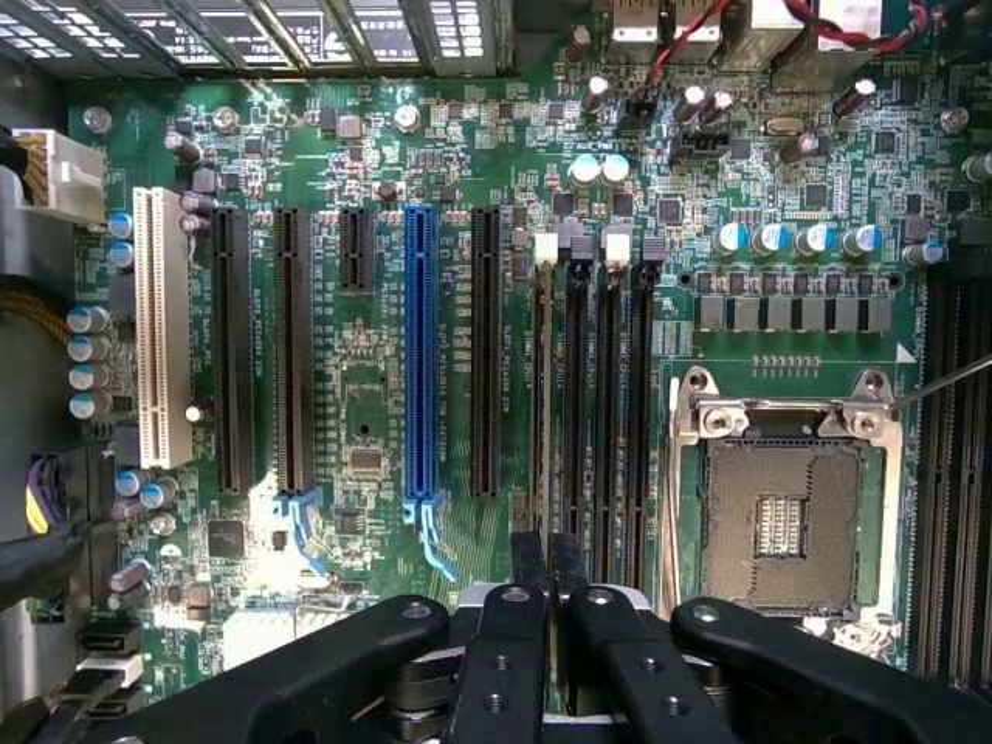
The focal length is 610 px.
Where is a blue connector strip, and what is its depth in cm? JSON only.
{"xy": [417, 357], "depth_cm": 19.0}
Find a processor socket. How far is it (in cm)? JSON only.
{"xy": [780, 520], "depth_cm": 19.5}
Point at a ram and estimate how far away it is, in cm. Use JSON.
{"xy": [541, 386], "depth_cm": 19.3}
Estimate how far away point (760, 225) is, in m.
0.190
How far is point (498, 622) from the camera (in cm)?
10.1
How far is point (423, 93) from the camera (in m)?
0.190
